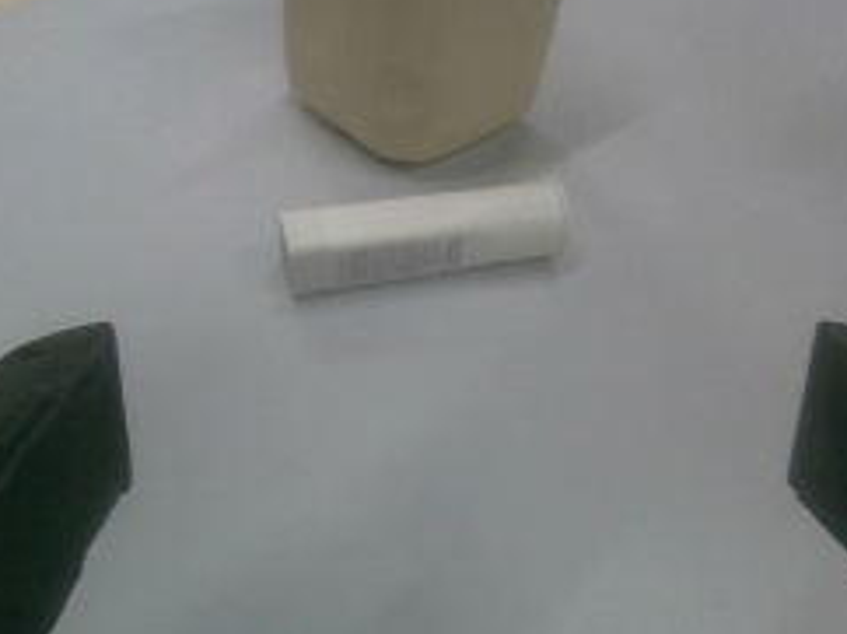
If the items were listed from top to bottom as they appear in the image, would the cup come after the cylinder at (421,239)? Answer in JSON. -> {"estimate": "no"}
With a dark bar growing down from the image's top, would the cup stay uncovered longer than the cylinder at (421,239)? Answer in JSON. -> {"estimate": "no"}
